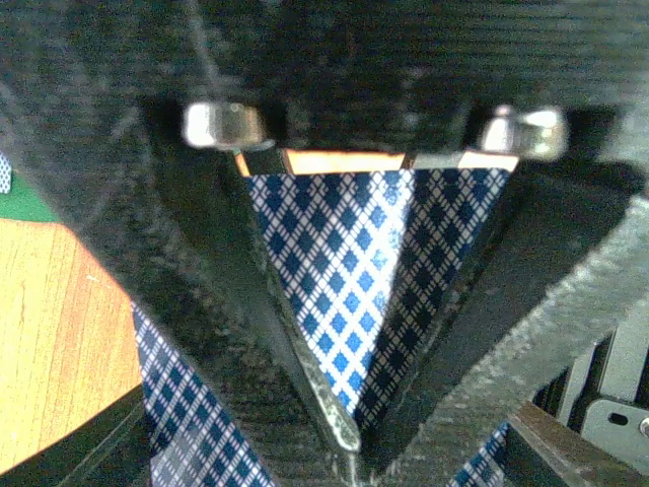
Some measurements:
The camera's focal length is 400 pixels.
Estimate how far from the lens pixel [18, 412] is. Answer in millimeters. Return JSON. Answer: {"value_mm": 282}
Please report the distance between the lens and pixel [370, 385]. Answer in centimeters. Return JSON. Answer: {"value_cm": 6.4}
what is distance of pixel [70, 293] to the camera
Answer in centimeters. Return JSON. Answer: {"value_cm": 27.7}
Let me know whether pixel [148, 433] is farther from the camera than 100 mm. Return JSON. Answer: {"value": false}
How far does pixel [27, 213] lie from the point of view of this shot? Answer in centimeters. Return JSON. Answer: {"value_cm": 27.8}
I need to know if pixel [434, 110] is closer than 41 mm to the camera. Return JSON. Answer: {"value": true}
